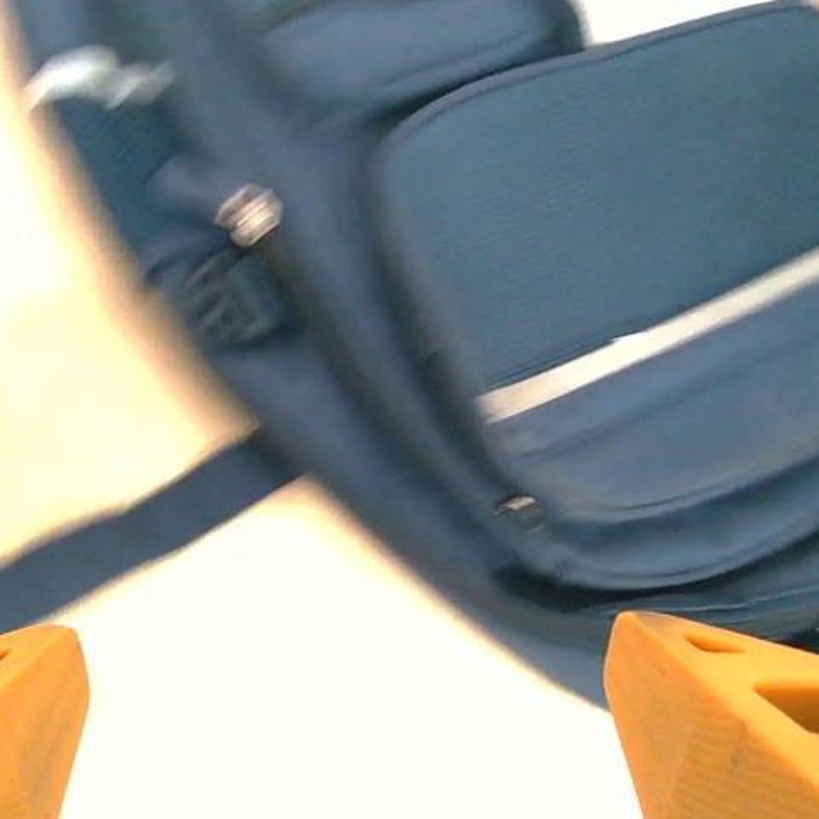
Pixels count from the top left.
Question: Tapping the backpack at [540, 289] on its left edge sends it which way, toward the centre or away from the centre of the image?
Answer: away from the centre

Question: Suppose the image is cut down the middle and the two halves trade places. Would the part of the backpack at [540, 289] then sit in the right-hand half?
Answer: no

